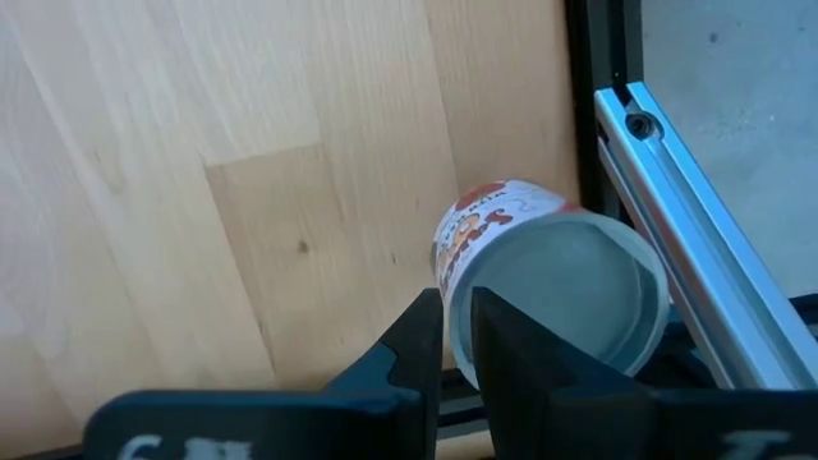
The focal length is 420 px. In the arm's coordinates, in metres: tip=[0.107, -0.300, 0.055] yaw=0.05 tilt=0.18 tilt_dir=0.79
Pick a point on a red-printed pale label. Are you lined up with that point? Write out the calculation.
Red-printed pale label: at (478, 230)
Spot straight below the gripper: (417, 246)
Offset right in the image ≈ 0.011 m
Offset up in the image ≈ 0.016 m
Image right, in the arm's axes = (cos(yaw), sin(yaw)) = (cos(0.05), sin(0.05)) = (0.999, 0.050)
Image up, in the arm's axes = (-sin(yaw), cos(yaw)) = (-0.050, 0.999)
Move = offset right × image right + offset up × image up = 0.011 × (0.999, 0.050) + 0.016 × (-0.050, 0.999) = (0.010, 0.017) m
Goal = tip + move = (0.107, -0.300) + (0.010, 0.017) = (0.117, -0.283) m
Length of the move = √(0.010² + 0.017²) = 0.01972 m
Lined up (within 0.02 m)? 0.01972 < 0.02, so yes
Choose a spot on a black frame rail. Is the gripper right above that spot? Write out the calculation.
Black frame rail: at (589, 141)
Spot straight below the gripper: (417, 246)
Offset right in the image ≈ 0.066 m
Offset up in the image ≈ 0.043 m
Image right, in the arm's axes = (cos(yaw), sin(yaw)) = (cos(0.05), sin(0.05)) = (0.999, 0.050)
Image up, in the arm's axes = (-sin(yaw), cos(yaw)) = (-0.050, 0.999)
Move = offset right × image right + offset up × image up = 0.066 × (0.999, 0.050) + 0.043 × (-0.050, 0.999) = (0.064, 0.046) m
Goal = tip + move = (0.107, -0.300) + (0.064, 0.046) = (0.171, -0.254) m
Length of the move = √(0.064² + 0.046²) = 0.079 m
Lined up (within 0.02 m)? 0.079 ≥ 0.02, so no
